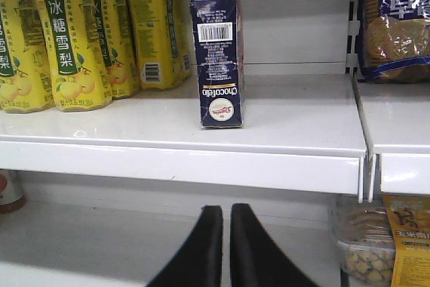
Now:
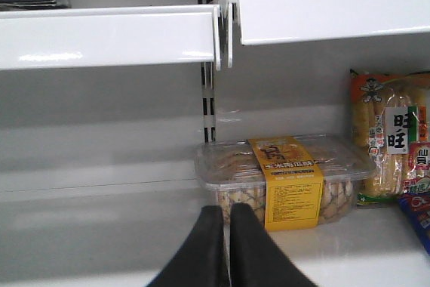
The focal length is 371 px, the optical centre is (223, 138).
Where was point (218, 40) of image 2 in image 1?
[362, 181]
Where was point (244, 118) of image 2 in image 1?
hidden
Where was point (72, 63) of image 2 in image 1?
[256, 185]
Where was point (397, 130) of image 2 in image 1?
out of view
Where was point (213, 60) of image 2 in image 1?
[356, 197]
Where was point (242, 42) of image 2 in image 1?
[381, 189]
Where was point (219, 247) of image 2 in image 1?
on the gripper
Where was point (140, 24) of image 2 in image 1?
[305, 164]
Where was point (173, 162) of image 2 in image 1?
[308, 205]
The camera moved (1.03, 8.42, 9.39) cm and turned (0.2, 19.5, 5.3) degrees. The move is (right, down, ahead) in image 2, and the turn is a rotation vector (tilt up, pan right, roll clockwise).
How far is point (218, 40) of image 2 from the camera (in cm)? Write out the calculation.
Match in image 1: (362, 181)
Lens distortion: small
Corrected for the turn = (362, 181) rotated by (-0.2, -19.5, -5.3) degrees = (233, 173)
Disparity in y = 173 - 40 = 133 px
Pixels from centre = 173 - 138 = 35 px
Depth = (focal length * move down - pixels from centre * move ahead) / disparity = (371 * 8.42 - 35 * 9.39) / 133 = (3123.82 - 328.65) / 133 = 2795.17 / 133 = 21.0 cm
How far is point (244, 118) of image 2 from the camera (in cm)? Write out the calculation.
Match in image 1: hidden, so can't triangulate
Depth ~ 60.2 cm
